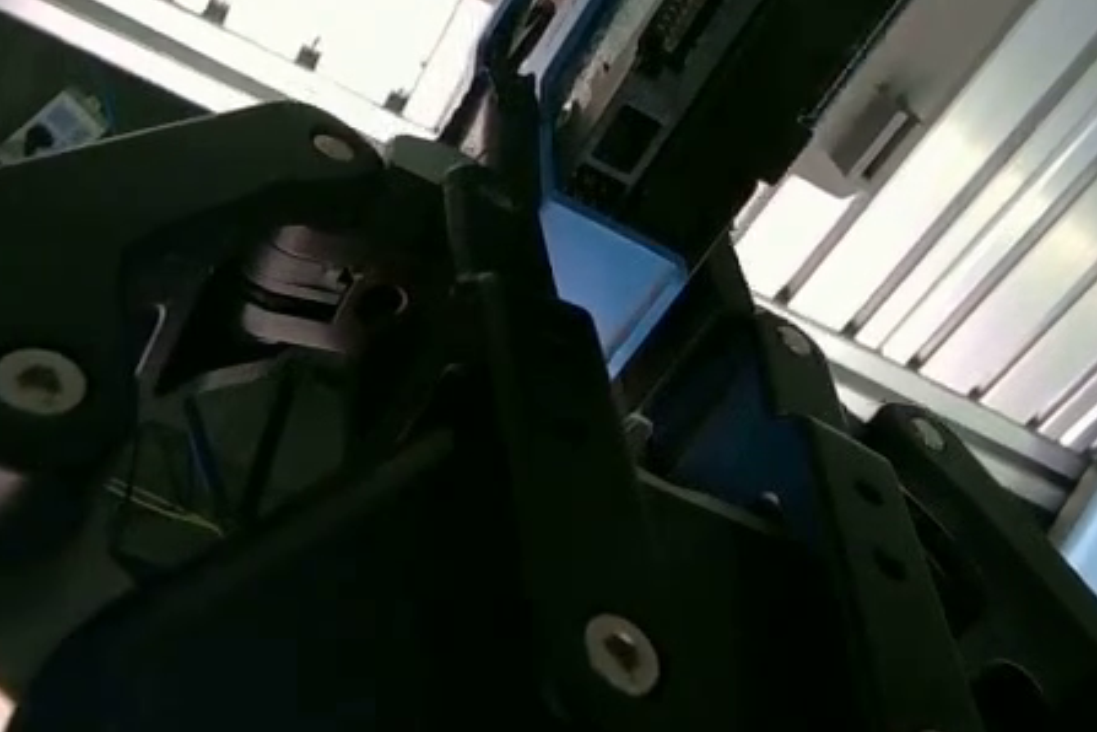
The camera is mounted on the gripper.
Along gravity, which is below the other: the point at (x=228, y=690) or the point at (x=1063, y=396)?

point at (x=1063, y=396)

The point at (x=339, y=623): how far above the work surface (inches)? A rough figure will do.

13

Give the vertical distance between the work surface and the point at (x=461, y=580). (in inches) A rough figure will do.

13

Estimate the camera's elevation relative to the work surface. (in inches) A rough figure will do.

15

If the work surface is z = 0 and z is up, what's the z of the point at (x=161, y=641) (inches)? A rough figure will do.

14

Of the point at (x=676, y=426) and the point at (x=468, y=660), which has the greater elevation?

point at (x=468, y=660)

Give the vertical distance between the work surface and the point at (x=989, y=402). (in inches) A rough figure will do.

0

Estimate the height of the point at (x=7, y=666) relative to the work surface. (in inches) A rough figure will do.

14

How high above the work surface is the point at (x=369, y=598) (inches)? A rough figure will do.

13

